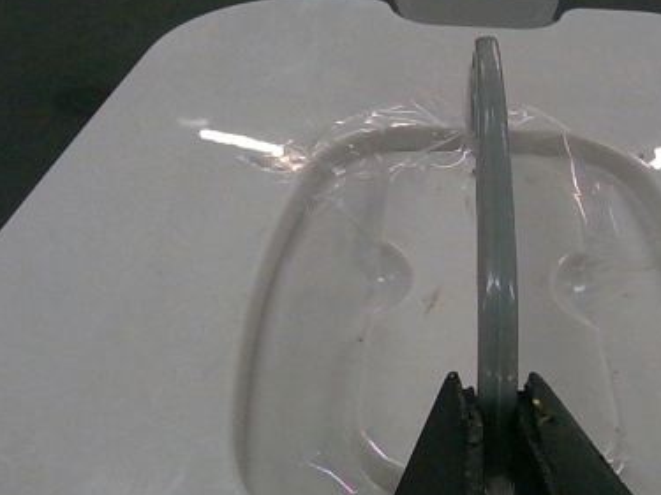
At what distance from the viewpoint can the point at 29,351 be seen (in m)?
0.142

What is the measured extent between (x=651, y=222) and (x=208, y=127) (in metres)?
0.116

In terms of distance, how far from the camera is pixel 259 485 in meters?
0.120

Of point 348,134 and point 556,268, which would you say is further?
point 348,134

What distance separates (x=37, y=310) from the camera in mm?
149

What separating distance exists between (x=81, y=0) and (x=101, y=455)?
618 mm

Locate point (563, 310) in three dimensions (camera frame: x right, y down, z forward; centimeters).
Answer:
(4.9, 1.4, 14.5)

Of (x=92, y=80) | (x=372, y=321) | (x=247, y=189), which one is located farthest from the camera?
(x=92, y=80)

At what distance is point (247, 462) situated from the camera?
0.123 m

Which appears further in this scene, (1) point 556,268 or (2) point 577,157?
(2) point 577,157

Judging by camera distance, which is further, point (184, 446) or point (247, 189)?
point (247, 189)

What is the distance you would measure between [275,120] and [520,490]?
134mm

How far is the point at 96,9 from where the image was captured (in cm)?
64.6

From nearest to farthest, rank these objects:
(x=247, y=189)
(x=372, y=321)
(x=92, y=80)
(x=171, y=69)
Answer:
(x=372, y=321), (x=247, y=189), (x=171, y=69), (x=92, y=80)

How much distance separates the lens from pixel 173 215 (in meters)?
0.168

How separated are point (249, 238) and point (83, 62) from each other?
473 mm

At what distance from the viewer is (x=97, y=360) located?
0.139 meters

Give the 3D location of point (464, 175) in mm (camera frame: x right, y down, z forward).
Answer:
(34, -18, 180)

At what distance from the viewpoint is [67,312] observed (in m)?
0.148

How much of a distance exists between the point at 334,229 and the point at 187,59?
8.5cm

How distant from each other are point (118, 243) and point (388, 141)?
7.2 cm

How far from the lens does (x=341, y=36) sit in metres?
0.227

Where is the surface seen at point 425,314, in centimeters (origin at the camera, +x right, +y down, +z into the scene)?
(2.0, 1.4, 14.9)
